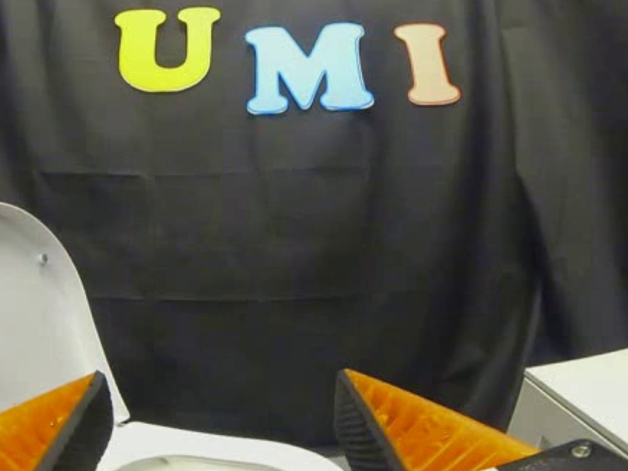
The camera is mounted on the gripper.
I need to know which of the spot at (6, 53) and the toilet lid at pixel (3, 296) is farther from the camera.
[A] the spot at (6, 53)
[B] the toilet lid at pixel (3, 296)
A
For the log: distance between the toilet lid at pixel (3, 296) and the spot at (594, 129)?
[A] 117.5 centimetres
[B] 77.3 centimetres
A
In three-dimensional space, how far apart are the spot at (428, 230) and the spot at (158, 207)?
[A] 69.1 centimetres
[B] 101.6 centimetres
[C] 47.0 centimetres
A
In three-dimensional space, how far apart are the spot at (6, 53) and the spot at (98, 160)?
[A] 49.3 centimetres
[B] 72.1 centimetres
A
